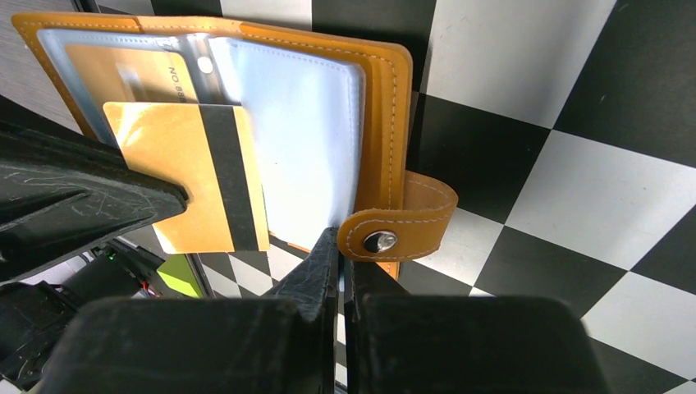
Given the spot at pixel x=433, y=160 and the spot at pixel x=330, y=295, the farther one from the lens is the spot at pixel x=433, y=160.
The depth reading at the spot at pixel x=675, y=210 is 86 mm.
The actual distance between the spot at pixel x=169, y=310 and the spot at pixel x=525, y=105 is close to 89 mm.
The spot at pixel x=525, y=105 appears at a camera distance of 89 mm.
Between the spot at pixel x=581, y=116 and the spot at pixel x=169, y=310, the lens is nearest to the spot at pixel x=169, y=310.
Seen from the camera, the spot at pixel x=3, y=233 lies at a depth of 144 mm.
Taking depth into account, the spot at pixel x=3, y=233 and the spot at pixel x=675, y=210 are 229 mm apart.
